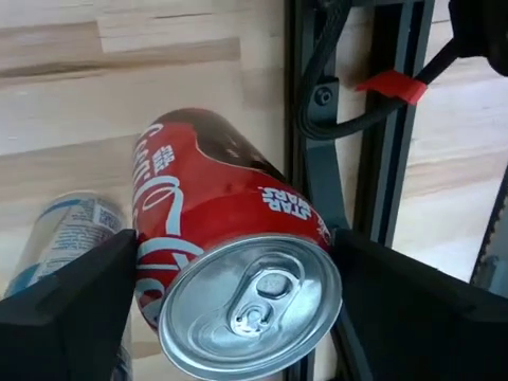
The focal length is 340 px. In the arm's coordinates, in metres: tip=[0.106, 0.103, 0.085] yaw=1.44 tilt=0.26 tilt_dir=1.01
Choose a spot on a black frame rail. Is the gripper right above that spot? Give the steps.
Black frame rail: pixel (318, 159)
Going straight down, the gripper lands at: (242, 246)
Gap right in the picture ≈ 0.068 m
Gap up in the picture ≈ -0.005 m, after correcting for the viewing angle (in raw pixels, the point is above the landing spot)
Picture right, in the arm's axes = (cos(yaw), sin(yaw)) = (cos(1.44), sin(1.44)) = (0.130, 0.991)
Picture up, in the arm's axes = (-sin(yaw), cos(yaw)) = (-0.991, 0.130)
Move = gap right × picture right + gap up × picture up = 0.068 × (0.130, 0.991) + (-0.005) × (-0.991, 0.130) = (0.014, 0.067) m
New position = tip + move = (0.106, 0.103) + (0.014, 0.067) = (0.120, 0.170) m
Length of the move = √(0.014² + 0.067²) = 0.068 m
Lined up (within 0.02 m)? 0.068 ≥ 0.02, so no
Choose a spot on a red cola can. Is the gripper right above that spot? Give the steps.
Red cola can: pixel (212, 213)
Going straight down, the gripper lands at: (242, 246)
Gap right in the picture ≈ -0.012 m
Gap up in the picture ≈ 0.021 m
Picture right, in the arm's axes = (cos(yaw), sin(yaw)) = (cos(1.44), sin(1.44)) = (0.130, 0.991)
Picture up, in the arm's axes = (-sin(yaw), cos(yaw)) = (-0.991, 0.130)
Move = gap right × picture right + gap up × picture up = -0.012 × (0.130, 0.991) + 0.021 × (-0.991, 0.130) = (-0.022, -0.009) m
New position = tip + move = (0.106, 0.103) + (-0.022, -0.009) = (0.084, 0.094) m
Length of the move = √((-0.022)² + (-0.009)²) = 0.024 m
Lined up (within 0.02 m)? 0.024 ≥ 0.02, so no
